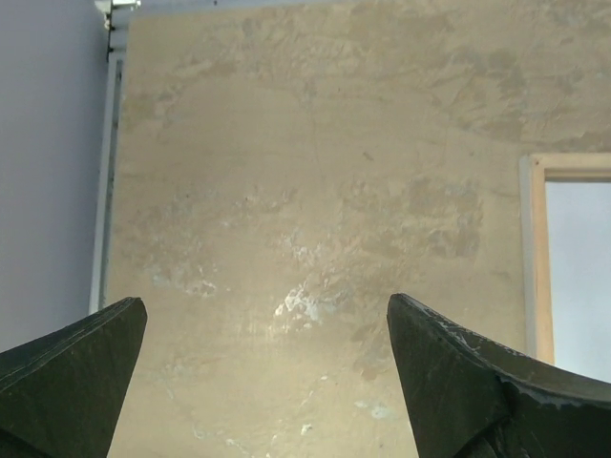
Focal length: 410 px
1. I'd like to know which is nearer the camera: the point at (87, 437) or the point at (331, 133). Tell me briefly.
Looks like the point at (87, 437).
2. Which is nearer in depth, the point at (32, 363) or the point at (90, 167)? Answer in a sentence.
The point at (32, 363) is closer.
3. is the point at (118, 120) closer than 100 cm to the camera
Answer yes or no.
yes
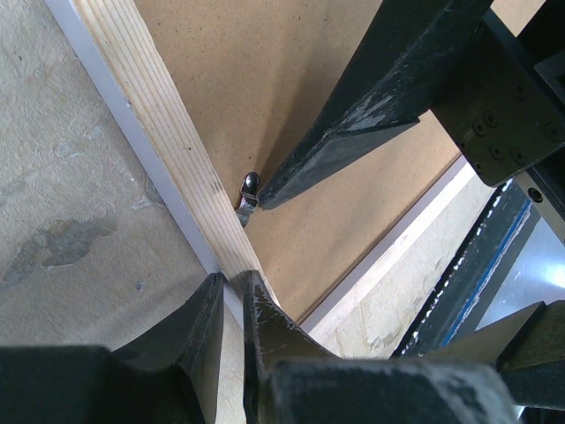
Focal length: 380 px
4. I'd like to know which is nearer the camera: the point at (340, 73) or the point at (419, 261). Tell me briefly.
Looks like the point at (340, 73).
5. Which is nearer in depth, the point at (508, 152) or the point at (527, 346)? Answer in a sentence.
The point at (527, 346) is closer.
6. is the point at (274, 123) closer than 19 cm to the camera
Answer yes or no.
yes
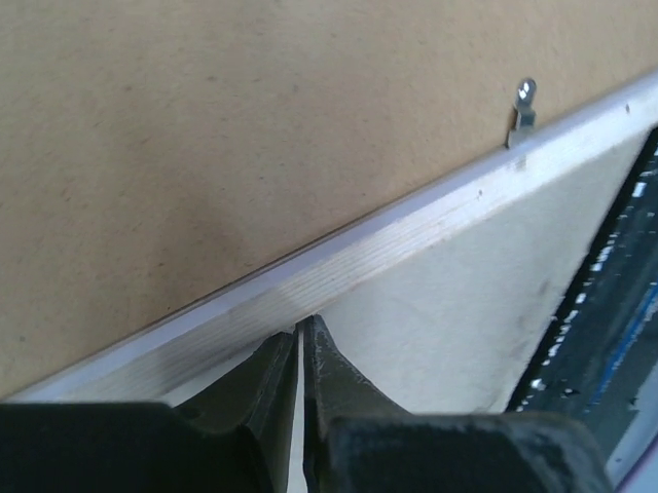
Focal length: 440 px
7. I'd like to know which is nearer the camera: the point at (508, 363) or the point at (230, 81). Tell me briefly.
Looks like the point at (230, 81).
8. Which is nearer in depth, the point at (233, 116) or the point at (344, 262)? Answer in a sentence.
The point at (233, 116) is closer.
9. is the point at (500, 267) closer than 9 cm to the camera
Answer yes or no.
no
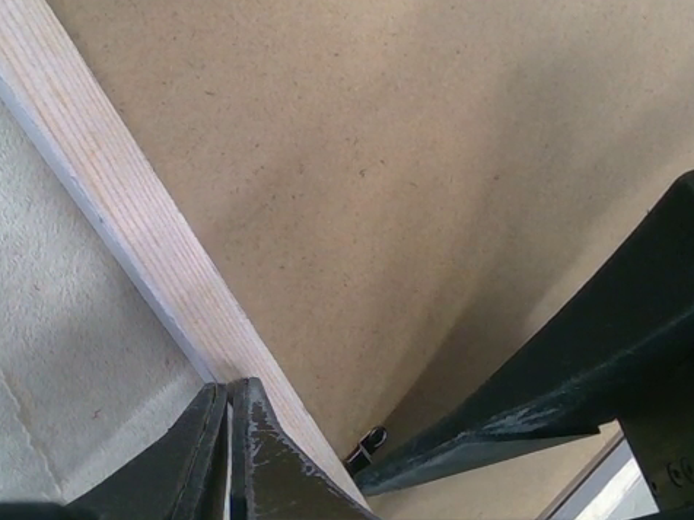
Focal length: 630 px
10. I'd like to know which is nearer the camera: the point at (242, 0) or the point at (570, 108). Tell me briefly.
Looks like the point at (242, 0).
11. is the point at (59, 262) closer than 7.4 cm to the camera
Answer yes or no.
no
